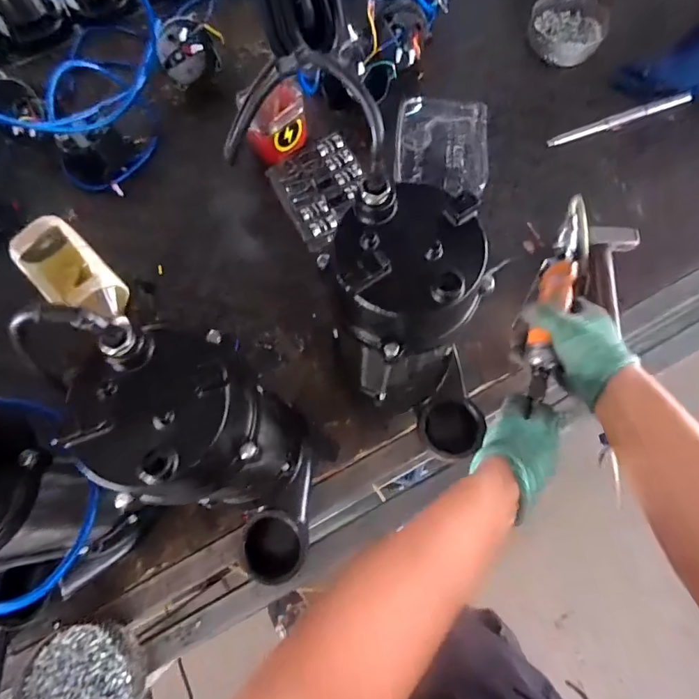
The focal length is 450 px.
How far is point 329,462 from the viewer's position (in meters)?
0.606

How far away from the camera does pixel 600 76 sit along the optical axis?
793mm

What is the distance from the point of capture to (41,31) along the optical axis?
2.631ft

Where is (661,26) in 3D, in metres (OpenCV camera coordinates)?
(0.520, -0.541, 0.765)

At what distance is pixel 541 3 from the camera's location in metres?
0.793

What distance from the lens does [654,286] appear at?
2.174ft

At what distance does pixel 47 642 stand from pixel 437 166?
0.854m

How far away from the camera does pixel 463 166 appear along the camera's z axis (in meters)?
0.732

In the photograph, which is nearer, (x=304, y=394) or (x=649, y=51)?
(x=304, y=394)

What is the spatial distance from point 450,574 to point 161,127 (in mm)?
840

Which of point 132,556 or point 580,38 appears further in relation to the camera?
point 580,38

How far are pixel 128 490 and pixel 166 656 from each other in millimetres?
377

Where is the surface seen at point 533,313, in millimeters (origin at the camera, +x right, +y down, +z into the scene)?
(207, -40, 513)

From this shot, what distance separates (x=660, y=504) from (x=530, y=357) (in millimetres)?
186

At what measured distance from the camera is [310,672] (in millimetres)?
274

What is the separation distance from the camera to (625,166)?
73.2 centimetres

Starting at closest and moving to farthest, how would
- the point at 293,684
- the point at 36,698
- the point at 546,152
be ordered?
the point at 293,684, the point at 36,698, the point at 546,152

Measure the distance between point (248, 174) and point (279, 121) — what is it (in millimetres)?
126

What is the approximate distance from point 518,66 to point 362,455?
0.747 m

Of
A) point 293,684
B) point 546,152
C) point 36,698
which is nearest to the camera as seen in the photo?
point 293,684

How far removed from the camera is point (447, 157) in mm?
737

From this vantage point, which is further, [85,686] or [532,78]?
[532,78]

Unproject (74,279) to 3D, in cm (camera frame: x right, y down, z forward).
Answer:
(-42.4, -10.8, 68.0)
